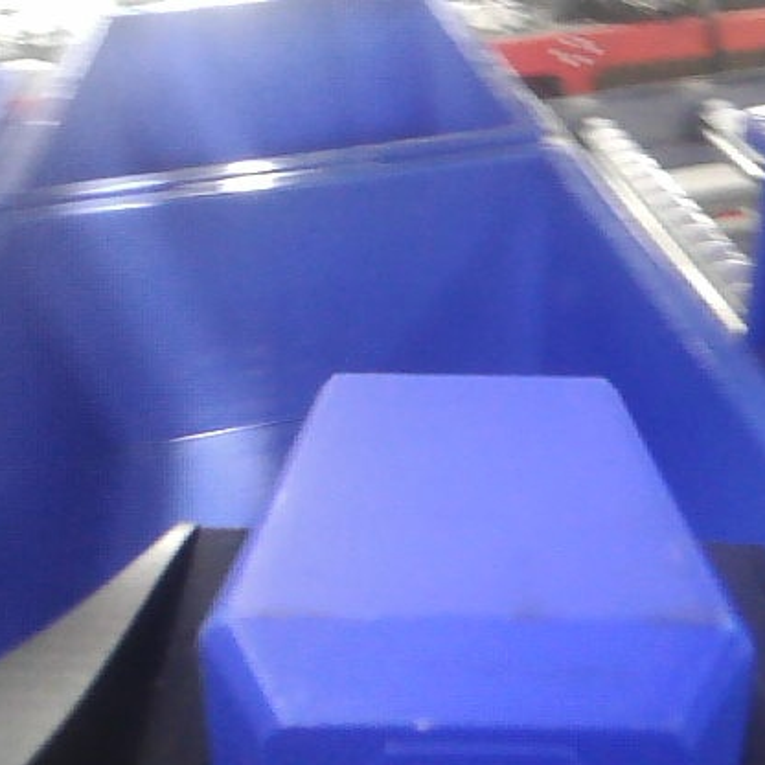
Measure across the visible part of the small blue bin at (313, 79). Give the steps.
Physical size ≈ 32.7 cm
Edges: (42, 113), (493, 57)
Apparent size = √((493 − 42)² + (113 − 57)²) = 454 px
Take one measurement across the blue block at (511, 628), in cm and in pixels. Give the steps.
Physical size ≈ 4.3 cm
Edges: (206, 628), (742, 628)
Apparent size = 742 − 206 = 536 px
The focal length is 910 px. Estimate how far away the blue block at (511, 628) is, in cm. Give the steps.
Depth = focal length × physical size / apparent size = 910 × 4.3 / 536 = 7.3 cm
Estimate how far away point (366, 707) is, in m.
0.066
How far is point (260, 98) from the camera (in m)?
0.919
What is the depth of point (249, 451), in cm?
57.9
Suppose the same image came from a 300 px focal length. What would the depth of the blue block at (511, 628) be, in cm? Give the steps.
Depth = focal length × physical size / apparent size = 300 × 4.3 / 536 = 2.4 cm
